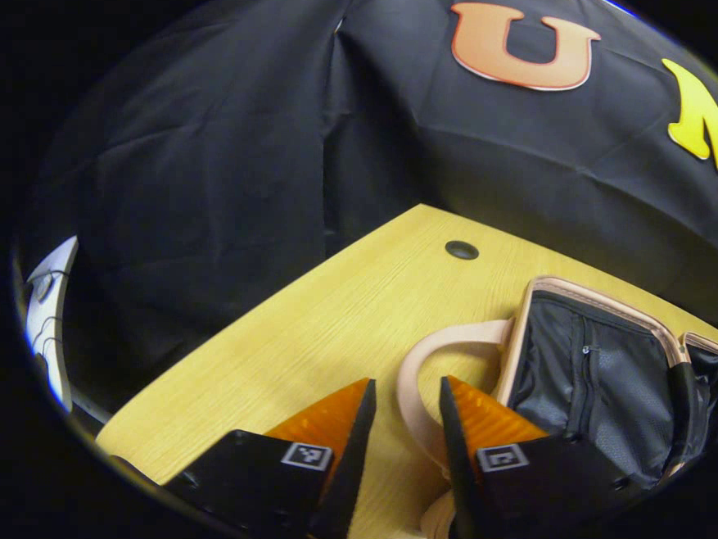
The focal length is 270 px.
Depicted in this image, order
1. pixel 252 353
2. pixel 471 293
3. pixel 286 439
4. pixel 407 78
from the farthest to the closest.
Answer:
1. pixel 407 78
2. pixel 471 293
3. pixel 252 353
4. pixel 286 439

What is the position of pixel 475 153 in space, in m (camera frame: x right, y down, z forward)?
(0.188, -0.230, 0.371)

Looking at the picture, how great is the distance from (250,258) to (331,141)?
0.898 ft

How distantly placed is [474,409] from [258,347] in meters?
0.161

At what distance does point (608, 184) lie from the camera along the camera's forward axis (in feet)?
0.810

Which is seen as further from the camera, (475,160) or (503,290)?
(475,160)

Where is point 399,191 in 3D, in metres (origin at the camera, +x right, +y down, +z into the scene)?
(0.072, -0.171, 0.473)

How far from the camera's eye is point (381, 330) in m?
0.210

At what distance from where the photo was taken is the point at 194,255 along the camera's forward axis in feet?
1.250

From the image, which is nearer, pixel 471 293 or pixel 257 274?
pixel 471 293

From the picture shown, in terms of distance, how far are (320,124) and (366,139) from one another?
0.303 ft

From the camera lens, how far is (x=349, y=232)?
49.5 cm

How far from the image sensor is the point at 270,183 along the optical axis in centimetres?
39.7

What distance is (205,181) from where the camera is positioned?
337 mm

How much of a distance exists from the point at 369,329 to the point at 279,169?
1.111ft

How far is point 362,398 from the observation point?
11.4cm

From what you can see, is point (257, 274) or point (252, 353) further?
point (257, 274)

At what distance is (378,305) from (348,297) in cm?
2.9

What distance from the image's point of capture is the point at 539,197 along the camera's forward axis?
13.50 inches

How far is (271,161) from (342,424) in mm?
422

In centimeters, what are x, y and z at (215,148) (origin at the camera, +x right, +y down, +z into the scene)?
(-23.8, -20.7, 31.9)

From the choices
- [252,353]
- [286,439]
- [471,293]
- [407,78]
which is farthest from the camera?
[407,78]

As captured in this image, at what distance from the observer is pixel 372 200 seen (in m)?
0.472
